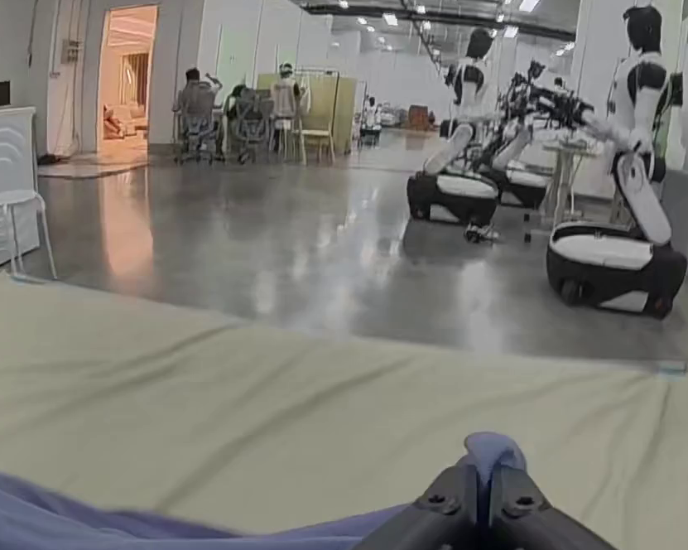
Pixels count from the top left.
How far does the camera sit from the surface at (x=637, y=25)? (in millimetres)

Roughly 1787 mm from the viewpoint.

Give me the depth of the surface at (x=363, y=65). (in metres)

Approximately 7.620 m.

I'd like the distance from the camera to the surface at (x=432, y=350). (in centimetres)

About 75.7 cm.

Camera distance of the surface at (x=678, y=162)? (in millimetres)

Roughly 2606 mm from the viewpoint.

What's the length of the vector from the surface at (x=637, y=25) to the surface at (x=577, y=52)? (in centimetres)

Around 383.3 cm.

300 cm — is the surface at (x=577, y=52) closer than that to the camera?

No.

